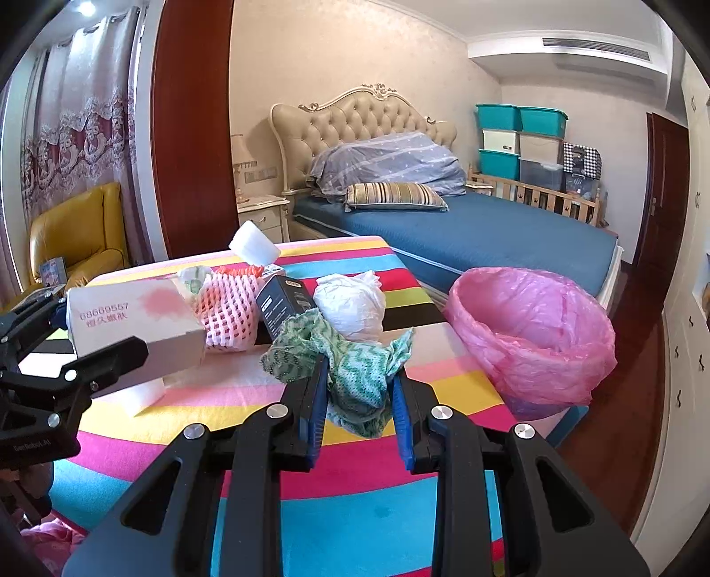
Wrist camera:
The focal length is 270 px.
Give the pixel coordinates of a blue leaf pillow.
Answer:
I can't tell, because I don't see any blue leaf pillow.
Give a pixel on a white crumpled wad, and its distance along the optical axis in m.
Answer:
351,306, 0.26 m
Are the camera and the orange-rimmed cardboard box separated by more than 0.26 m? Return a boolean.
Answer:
The camera can't see the orange-rimmed cardboard box from here.
Can the camera see the black box right now? Return a boolean.
Answer:
true
Camera-to-pink bag @ 533,333 range? Use a full sentence.
Answer:
The z-distance from the camera to the pink bag @ 533,333 is 0.39 m.
